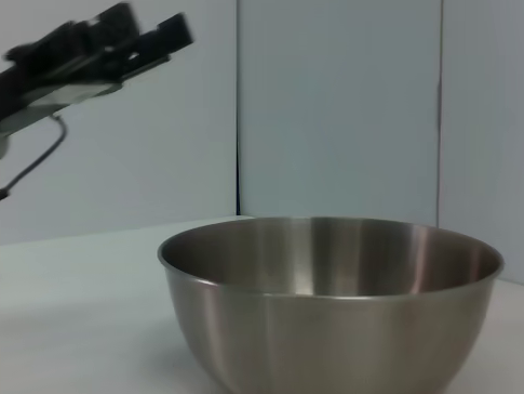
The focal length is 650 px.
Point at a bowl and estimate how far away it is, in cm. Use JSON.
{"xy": [330, 312], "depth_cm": 34.4}
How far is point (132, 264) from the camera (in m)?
0.791
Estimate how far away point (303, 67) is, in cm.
91.9
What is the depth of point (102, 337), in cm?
55.4
